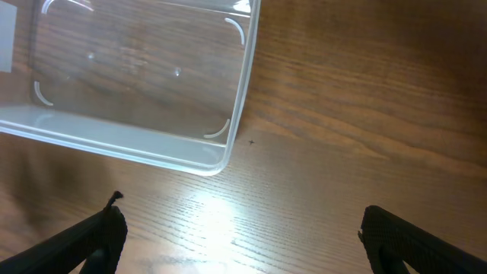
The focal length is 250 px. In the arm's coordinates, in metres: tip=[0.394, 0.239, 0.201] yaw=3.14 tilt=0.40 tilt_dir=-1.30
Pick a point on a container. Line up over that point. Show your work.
Container: pixel (125, 69)
Going straight down, the gripper lands at: (262, 157)
Offset right in the picture ≈ -0.176 m
Offset up in the picture ≈ 0.111 m
Picture right, in the arm's axes = (cos(yaw), sin(yaw)) = (cos(3.14), sin(3.14)) = (-1.000, 0.002)
Picture up, in the arm's axes = (-sin(yaw), cos(yaw)) = (-0.002, -1.000)
Move = offset right × picture right + offset up × picture up = -0.176 × (-1.000, 0.002) + 0.111 × (-0.002, -1.000) = (0.176, -0.111) m
Goal = tip + move = (0.394, 0.239) + (0.176, -0.111) = (0.570, 0.128) m
Length of the move = √(0.176² + (-0.111)²) = 0.208 m
Lined up already (within 0.02 m)? 0.208 ≥ 0.02, so no
